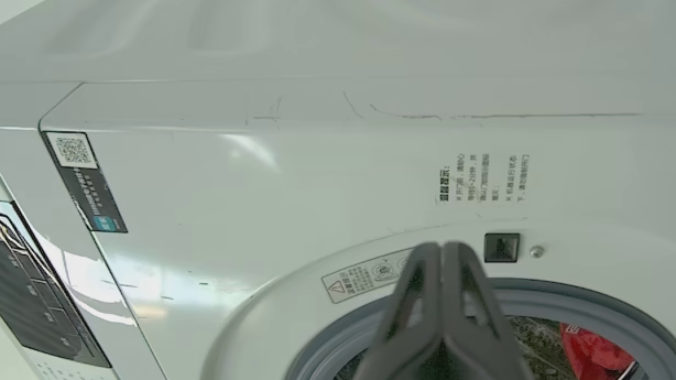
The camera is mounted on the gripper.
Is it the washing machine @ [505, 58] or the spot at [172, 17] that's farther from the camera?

the spot at [172, 17]

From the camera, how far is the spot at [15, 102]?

33.1 cm

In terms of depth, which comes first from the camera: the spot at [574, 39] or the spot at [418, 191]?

the spot at [418, 191]

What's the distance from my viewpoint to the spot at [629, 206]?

27.6 cm

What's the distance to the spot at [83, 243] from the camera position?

35.0 cm

